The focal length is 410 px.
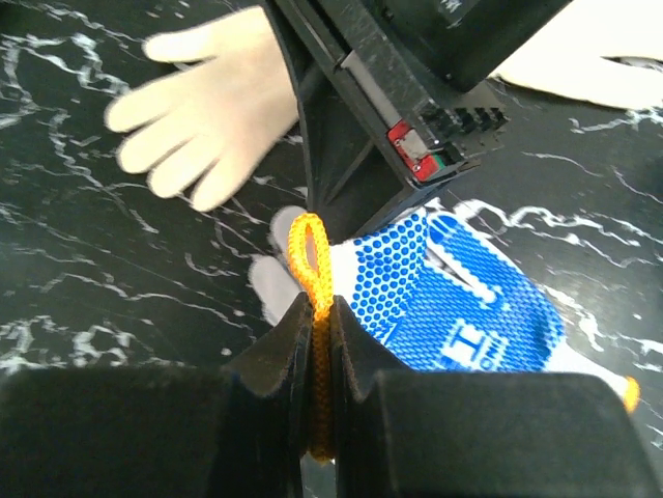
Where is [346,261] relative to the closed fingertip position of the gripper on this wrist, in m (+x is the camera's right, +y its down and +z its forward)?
(0.010, -0.015, 0.023)

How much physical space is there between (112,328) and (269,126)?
0.183m

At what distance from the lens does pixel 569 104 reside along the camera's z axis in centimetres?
28.9

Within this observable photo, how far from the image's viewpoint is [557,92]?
0.286 m

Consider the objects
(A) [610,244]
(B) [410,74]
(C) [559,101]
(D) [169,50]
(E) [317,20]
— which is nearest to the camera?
(B) [410,74]

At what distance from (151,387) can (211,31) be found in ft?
1.171

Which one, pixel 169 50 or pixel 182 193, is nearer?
pixel 182 193

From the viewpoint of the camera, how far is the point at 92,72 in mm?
336

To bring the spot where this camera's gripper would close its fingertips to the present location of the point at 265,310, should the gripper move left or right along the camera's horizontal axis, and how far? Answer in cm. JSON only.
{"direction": "left", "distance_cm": 3.8}

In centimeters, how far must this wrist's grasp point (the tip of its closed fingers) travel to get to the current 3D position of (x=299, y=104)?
8.0

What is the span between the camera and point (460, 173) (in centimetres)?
15.3

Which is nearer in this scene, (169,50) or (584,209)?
(584,209)

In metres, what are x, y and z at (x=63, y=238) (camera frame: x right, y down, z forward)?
(-0.195, -0.011, 0.302)

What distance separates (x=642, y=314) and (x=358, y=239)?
0.206m

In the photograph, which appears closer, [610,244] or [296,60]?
[296,60]

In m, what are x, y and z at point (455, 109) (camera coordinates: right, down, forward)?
(0.042, -0.045, 0.128)

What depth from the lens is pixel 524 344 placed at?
0.246m

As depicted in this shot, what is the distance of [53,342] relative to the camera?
0.284m

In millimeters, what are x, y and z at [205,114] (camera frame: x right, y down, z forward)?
(-90, -106, 310)

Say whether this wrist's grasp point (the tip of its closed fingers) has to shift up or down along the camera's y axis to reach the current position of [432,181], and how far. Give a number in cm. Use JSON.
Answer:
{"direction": "up", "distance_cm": 4.3}

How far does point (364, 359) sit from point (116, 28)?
1.262 feet

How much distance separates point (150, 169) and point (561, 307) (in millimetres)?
305

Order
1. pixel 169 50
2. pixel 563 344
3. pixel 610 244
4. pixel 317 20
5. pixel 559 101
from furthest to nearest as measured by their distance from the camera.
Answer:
pixel 169 50 → pixel 559 101 → pixel 610 244 → pixel 563 344 → pixel 317 20

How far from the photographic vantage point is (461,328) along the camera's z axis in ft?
0.830

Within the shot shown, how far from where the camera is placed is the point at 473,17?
118 millimetres

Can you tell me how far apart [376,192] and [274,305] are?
13.7 centimetres

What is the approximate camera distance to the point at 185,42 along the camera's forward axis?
324mm
